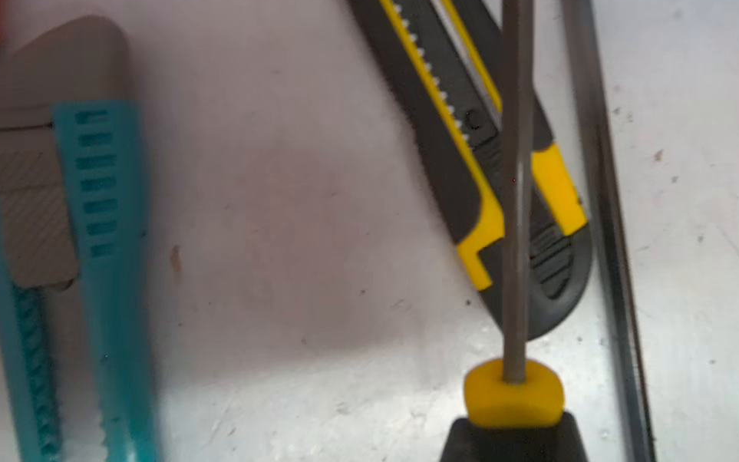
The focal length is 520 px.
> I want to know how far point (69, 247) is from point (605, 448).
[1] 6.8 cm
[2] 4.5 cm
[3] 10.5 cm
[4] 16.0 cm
[4]
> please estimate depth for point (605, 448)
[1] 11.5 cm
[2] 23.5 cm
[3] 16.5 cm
[3]
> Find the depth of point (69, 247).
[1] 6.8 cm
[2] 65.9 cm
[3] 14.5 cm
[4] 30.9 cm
[3]
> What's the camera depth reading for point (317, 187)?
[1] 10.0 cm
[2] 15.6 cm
[2]
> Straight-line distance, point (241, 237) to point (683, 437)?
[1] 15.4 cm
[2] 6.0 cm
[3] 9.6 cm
[1]
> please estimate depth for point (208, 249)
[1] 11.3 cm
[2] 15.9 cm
[2]
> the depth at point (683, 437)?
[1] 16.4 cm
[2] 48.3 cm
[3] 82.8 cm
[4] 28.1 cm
[1]
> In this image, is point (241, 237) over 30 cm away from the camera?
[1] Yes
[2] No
[2]
